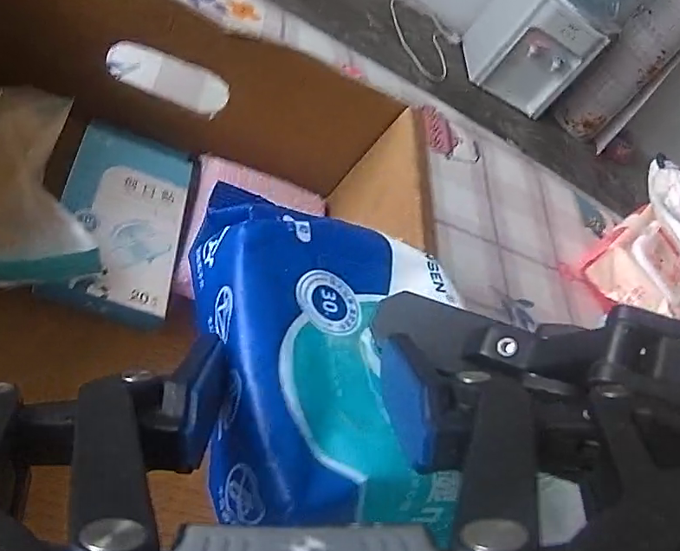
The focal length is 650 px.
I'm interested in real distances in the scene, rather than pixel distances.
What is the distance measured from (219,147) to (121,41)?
97mm

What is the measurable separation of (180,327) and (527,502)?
0.295m

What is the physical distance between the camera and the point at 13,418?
86 mm

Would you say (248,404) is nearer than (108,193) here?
Yes

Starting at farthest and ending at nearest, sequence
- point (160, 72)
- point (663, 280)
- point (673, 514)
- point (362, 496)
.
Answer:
point (663, 280) > point (160, 72) > point (362, 496) > point (673, 514)

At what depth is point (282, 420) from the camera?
136 millimetres

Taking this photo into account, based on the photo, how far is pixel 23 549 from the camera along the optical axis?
0.058 metres

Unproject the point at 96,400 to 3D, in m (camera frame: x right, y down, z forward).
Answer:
(-0.037, 0.020, 0.093)

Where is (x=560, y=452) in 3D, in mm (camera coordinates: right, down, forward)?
(33, 27, 91)

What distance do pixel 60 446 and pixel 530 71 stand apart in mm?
1860

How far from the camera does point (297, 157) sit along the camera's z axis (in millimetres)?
403

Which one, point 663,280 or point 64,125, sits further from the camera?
point 663,280

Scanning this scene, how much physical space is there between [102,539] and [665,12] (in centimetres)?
201.0

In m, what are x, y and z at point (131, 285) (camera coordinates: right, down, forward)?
(-0.106, 0.007, 0.320)

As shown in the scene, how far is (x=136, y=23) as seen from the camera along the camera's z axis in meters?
0.322

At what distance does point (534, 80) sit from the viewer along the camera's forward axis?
1771 mm

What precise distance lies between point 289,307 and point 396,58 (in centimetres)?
161.7

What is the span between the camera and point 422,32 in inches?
71.39

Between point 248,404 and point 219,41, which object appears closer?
point 248,404

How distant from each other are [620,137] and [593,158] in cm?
16.3

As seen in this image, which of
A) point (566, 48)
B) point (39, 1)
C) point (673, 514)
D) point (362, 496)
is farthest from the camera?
point (566, 48)

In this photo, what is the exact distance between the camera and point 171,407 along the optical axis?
103 millimetres

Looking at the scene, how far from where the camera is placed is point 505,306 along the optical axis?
0.514 metres
